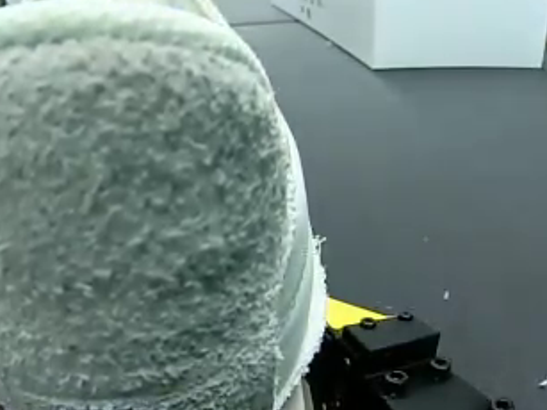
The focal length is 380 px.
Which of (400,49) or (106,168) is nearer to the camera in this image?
(106,168)

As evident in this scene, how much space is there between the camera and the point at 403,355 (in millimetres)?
77

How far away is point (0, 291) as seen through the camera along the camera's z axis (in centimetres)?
4.1

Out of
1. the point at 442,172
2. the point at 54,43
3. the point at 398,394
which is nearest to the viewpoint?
the point at 54,43

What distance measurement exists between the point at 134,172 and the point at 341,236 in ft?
0.458

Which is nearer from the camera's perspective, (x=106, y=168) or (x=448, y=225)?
(x=106, y=168)

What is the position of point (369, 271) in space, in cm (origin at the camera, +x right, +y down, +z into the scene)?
(4.2, 2.8, 15.5)

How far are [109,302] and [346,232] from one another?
0.456 feet

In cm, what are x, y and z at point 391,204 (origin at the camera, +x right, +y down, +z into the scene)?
(6.1, 0.1, 18.9)

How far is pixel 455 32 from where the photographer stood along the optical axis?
0.332m

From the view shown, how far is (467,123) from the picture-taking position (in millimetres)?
260

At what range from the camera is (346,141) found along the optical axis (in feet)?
0.774

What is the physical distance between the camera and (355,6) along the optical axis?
1.099 feet

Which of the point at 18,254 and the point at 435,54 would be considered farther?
the point at 435,54

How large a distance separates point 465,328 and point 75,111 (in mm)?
150

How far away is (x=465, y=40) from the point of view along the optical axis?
33.9cm

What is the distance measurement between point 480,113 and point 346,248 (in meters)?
0.202

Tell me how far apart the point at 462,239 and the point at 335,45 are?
11.91 inches

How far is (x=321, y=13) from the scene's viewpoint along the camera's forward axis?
41.8 cm

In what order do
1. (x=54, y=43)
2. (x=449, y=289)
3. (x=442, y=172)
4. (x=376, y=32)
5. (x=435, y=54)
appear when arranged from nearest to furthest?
(x=54, y=43)
(x=449, y=289)
(x=442, y=172)
(x=376, y=32)
(x=435, y=54)

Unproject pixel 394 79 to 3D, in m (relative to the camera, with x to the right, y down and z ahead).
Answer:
(0.117, -0.109, 0.323)

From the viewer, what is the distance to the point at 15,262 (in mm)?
40

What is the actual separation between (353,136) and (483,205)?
96 millimetres
